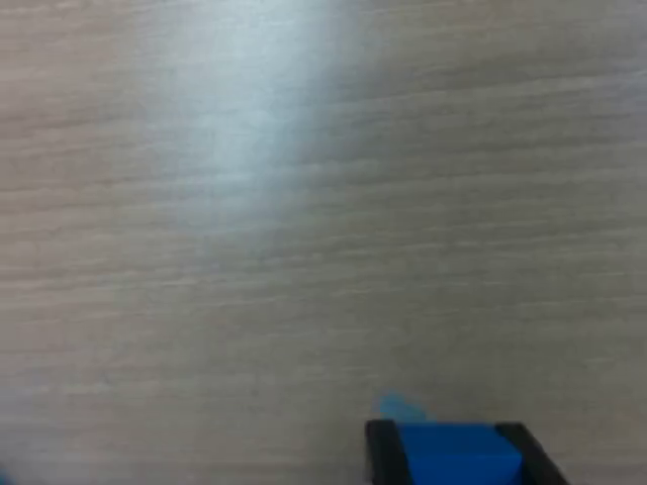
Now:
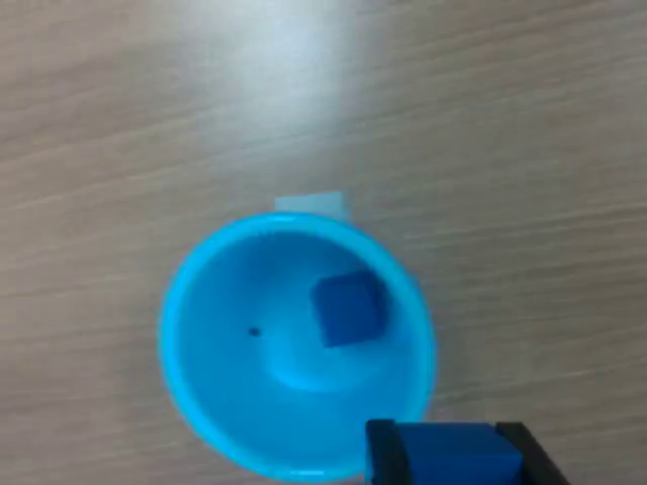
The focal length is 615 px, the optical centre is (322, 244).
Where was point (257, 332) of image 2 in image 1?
out of view
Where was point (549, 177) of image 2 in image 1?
[228, 403]
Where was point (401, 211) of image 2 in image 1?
[22, 423]
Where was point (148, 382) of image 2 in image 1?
out of view
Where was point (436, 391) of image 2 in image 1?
out of view
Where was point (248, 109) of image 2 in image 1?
out of view
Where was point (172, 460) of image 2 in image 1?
out of view
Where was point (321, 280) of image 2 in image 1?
out of view
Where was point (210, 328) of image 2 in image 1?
out of view
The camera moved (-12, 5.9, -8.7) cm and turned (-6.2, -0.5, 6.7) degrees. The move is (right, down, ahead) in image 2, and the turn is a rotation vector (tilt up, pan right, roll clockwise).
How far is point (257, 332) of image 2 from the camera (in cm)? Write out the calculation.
In image 1: out of view, so can't triangulate
Depth by eye: about 29.5 cm
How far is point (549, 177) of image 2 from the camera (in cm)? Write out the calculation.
In image 1: (228, 403)
Lens distortion: small
Corrected for the turn = (228, 403) rotated by (6.2, 0.5, -6.7) degrees = (250, 343)
Shift in x = 250 - 549 = -299 px
Pixels from centre = 250 - 322 = -72 px
Depth = (focal length * move right - pixels from centre * move ahead) / shift = (615 * (-12) - (-72) * (-8.7)) / (-299) = (-7380 - 626.4) / (-299) = -8006.4 / (-299) = 26.8 cm
